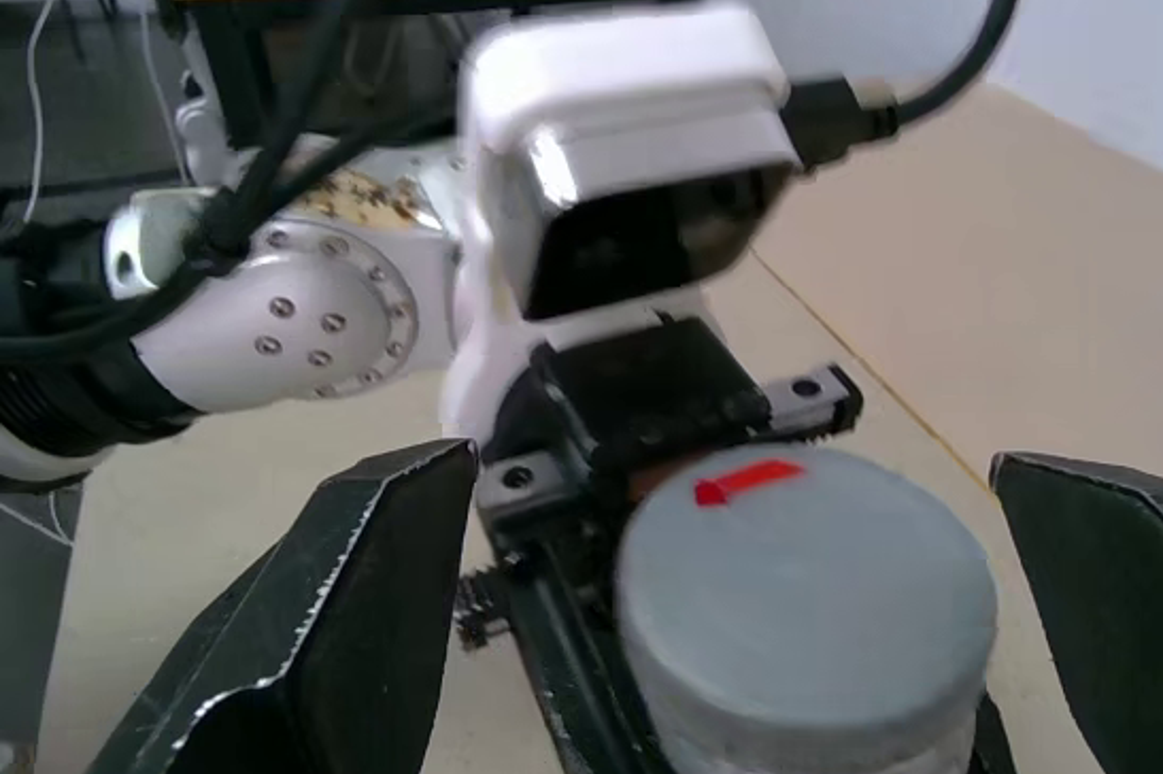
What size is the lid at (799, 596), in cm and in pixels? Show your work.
Physical size ≈ 4.4 cm
Edge pixels: (619, 594), (993, 599)
Size in the image = √((993 - 619)² + (599 - 594)²) = 374 px
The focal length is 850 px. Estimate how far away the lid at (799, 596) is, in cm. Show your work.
Distance from the camera = focal length × physical size / size in the image = 850 × 4.4 / 374 = 10.0 cm
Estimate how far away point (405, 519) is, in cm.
7.8
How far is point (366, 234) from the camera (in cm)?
20.8
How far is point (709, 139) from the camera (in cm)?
11.2
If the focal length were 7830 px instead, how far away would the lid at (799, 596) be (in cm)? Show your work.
Distance from the camera = focal length × physical size / size in the image = 7830 × 4.4 / 374 = 92.1 cm
